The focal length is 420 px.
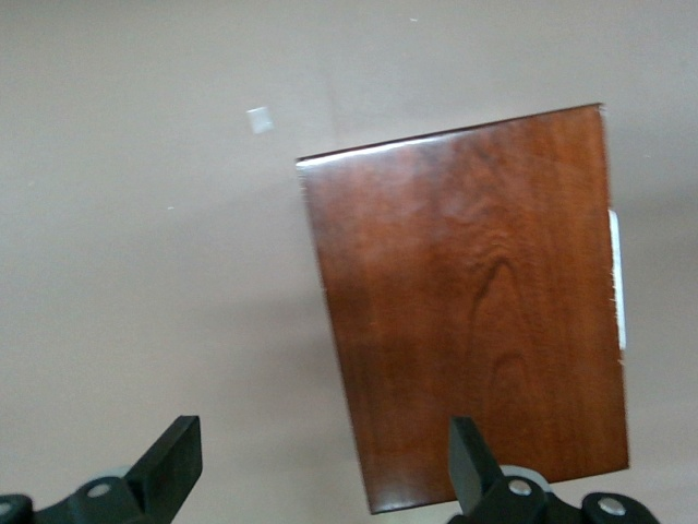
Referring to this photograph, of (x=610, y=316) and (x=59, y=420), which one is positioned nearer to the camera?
(x=610, y=316)

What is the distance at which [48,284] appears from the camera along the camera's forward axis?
0.574m

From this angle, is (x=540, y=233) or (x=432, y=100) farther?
(x=432, y=100)

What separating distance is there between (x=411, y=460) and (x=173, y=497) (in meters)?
0.312

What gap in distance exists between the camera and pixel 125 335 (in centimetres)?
58.8

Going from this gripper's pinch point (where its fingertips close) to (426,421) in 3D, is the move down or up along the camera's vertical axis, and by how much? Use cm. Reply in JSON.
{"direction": "down", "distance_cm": 8.2}

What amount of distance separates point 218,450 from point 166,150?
430 millimetres

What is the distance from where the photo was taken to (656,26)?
527 mm

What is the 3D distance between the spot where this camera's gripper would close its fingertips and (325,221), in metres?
0.219

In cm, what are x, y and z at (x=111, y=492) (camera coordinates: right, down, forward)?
(-6.0, 5.6, 10.4)

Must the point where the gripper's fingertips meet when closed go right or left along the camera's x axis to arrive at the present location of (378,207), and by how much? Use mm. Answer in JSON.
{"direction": "right", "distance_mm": 33}

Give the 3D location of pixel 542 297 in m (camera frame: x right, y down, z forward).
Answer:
(0.168, 0.027, 0.373)

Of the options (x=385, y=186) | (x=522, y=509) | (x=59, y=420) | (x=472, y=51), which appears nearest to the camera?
(x=522, y=509)

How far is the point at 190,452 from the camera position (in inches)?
5.60

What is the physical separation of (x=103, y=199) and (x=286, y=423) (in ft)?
1.305

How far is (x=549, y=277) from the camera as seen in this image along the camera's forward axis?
0.370 meters

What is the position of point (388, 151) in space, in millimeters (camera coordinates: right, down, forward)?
(30, -95, 349)

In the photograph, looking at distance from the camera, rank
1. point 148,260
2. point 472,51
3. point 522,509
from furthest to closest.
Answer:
point 148,260
point 472,51
point 522,509

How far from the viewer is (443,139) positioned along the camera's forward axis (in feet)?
1.142

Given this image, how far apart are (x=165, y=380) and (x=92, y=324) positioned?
127mm

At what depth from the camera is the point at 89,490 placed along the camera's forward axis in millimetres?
102

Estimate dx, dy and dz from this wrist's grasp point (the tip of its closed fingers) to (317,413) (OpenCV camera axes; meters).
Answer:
(-0.040, 0.150, 0.447)

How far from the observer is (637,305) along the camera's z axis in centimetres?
59.2

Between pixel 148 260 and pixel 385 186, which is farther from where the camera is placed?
pixel 148 260

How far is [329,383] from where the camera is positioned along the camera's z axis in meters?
0.604

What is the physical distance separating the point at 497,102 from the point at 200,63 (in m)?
0.381

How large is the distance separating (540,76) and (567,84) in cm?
3.7
